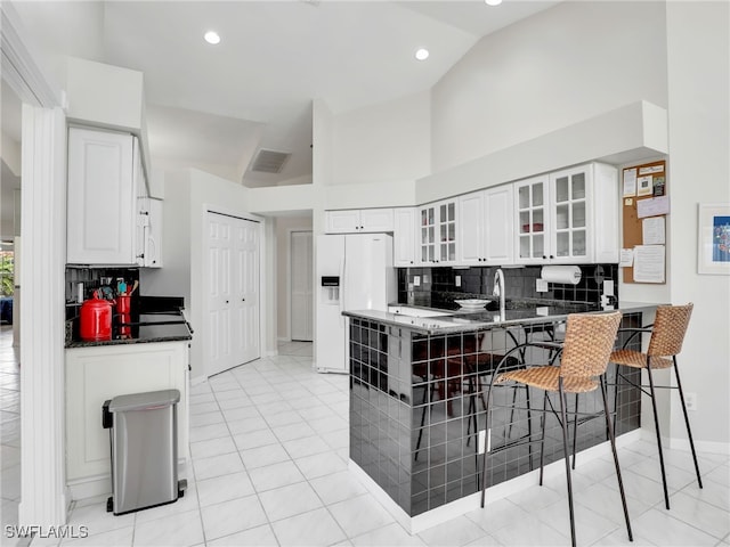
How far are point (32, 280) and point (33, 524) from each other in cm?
121

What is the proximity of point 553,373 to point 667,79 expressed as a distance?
2462 millimetres

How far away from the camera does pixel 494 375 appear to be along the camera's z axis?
2.13 m

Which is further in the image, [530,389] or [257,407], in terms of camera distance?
[257,407]

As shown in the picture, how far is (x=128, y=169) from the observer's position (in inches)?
102

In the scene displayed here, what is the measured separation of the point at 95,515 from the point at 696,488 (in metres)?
3.43

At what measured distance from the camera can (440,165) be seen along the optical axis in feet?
17.2

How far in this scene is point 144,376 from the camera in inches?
95.3

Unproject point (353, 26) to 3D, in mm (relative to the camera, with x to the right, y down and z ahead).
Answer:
(-129, -2660, 4312)

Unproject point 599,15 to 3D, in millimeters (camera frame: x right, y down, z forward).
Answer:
(1999, -2203, 3414)

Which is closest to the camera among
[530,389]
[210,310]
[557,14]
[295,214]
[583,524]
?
[583,524]

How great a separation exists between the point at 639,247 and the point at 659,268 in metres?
0.21

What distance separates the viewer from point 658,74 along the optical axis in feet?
9.84

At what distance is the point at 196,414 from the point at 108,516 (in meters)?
1.57

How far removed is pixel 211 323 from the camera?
5.01m

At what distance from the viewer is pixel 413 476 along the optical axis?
6.61 ft

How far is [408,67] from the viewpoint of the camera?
5.03 metres

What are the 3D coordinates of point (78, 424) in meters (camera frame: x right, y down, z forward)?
(-1.64, 0.86, 2.28)

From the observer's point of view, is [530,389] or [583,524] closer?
[583,524]

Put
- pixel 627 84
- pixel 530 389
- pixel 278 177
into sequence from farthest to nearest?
1. pixel 278 177
2. pixel 627 84
3. pixel 530 389

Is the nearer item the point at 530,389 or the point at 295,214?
the point at 530,389

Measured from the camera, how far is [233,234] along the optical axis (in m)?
5.41

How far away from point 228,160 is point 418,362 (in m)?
6.67
